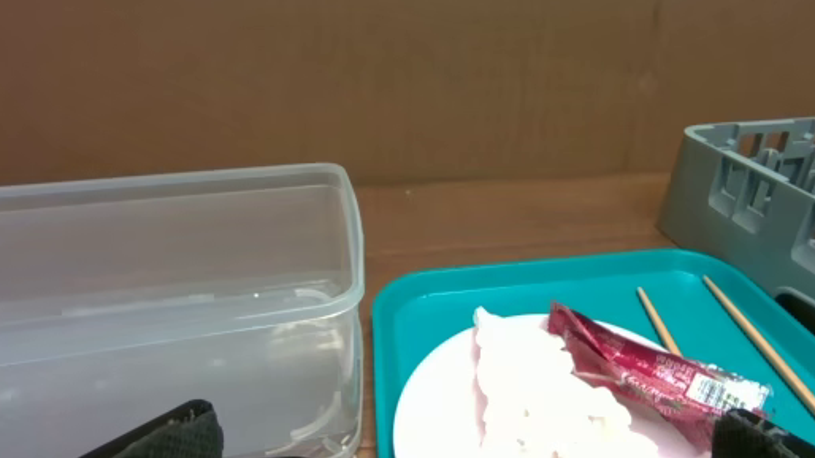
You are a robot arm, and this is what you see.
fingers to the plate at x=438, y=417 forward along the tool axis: 15 centimetres.
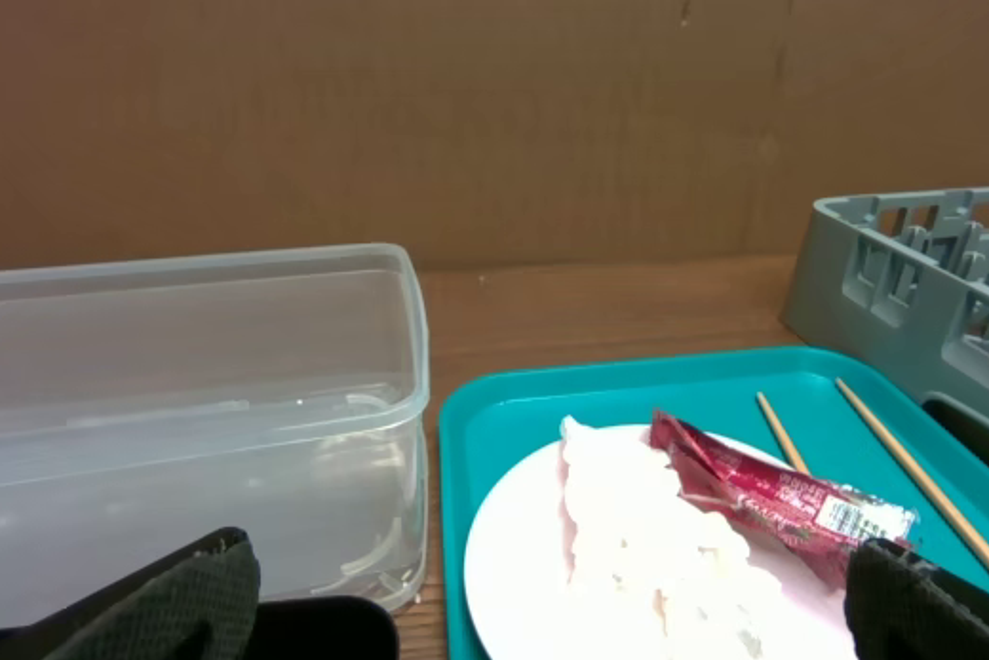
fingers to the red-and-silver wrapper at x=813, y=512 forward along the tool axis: 15 centimetres.
